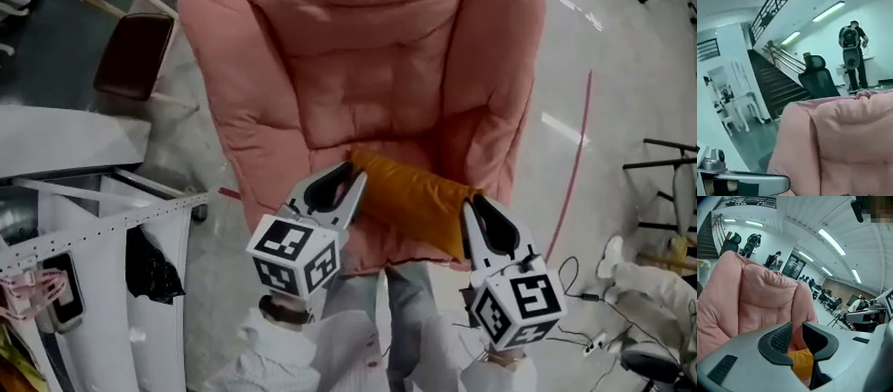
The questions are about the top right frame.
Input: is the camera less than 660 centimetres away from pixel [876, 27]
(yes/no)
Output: Yes
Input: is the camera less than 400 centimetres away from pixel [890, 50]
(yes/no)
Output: Yes
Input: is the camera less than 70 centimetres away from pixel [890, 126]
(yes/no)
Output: Yes
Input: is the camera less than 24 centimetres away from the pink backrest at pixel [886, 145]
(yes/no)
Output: No
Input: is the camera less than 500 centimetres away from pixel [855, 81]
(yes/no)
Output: Yes
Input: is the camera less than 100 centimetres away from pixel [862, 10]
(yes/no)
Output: No
